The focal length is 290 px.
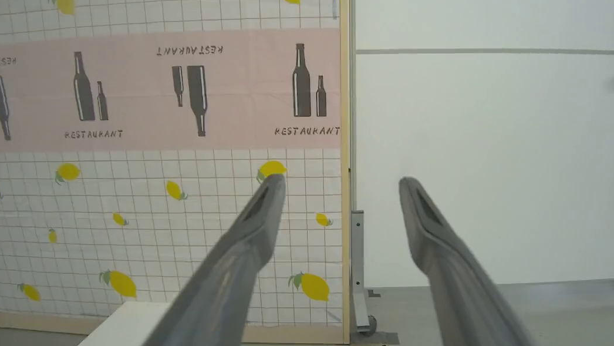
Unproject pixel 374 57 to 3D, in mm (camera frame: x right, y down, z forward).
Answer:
(214, -366, 881)

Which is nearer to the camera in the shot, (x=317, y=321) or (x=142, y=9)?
(x=142, y=9)

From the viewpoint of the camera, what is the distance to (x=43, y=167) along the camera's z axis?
88.9cm

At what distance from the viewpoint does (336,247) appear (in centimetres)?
83.5

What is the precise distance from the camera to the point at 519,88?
2.784ft

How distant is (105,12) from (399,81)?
850mm

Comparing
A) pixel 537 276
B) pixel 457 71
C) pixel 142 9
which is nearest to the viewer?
pixel 142 9

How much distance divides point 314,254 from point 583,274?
1.014 m

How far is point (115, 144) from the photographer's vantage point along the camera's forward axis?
0.846 meters

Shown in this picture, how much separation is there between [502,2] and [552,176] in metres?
0.599

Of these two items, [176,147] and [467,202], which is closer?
[176,147]

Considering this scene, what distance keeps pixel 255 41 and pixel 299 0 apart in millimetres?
153

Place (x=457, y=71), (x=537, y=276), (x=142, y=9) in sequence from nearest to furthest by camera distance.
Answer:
(x=142, y=9)
(x=457, y=71)
(x=537, y=276)

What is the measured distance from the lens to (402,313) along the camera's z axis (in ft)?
3.332

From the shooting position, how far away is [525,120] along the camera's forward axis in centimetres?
86.8

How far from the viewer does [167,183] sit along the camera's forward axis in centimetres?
85.5

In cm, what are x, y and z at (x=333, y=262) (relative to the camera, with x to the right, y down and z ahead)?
(8.0, 26.1, 84.7)

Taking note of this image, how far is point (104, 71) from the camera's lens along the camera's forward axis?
80.1cm

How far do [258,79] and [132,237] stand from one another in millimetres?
606

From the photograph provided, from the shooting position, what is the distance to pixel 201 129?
0.807 meters

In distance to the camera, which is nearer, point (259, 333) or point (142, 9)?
point (142, 9)

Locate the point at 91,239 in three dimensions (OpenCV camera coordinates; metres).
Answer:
(-0.655, 0.204, 0.929)

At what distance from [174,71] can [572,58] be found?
1.205 meters
